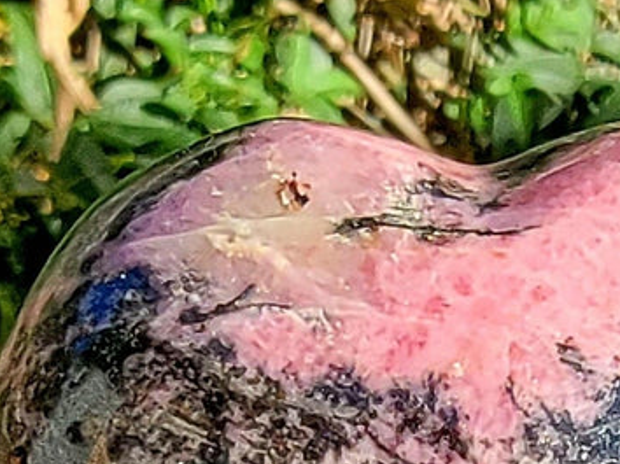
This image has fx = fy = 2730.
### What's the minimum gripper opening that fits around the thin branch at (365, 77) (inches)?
The real-world width of the thin branch at (365, 77) is close to 0.1 inches.

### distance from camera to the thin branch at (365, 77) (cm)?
In camera coordinates, the thin branch at (365, 77) has a depth of 31.3 centimetres.

